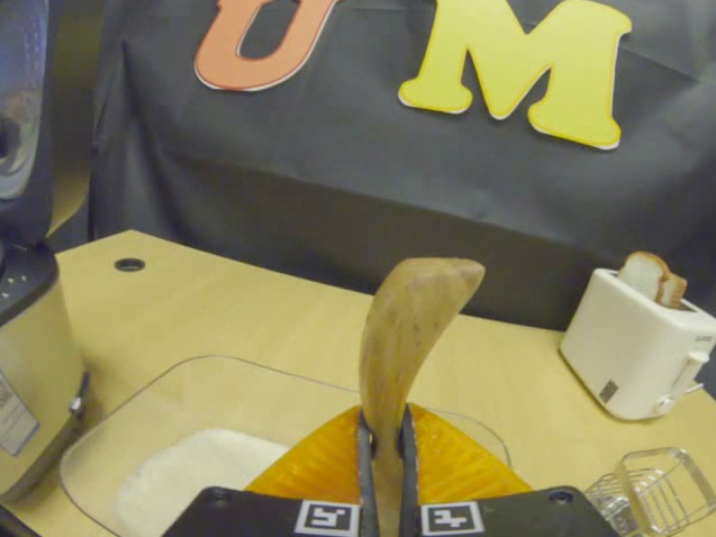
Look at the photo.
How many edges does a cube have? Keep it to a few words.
Twelve edges
Check whether the distance from the camera to the toaster at (639, 348) exceeds 0.2 m. True or false?
True
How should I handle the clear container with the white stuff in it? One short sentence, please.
Keep it level and lift it with support on both sides so the white contents don't spill.
How far back from the lens is the spot at (404, 330)? Measure in meters.
About 0.111 m.
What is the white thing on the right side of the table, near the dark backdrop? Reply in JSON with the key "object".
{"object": "toaster"}
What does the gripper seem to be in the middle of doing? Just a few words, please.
Holding up a wooden-handled utensil
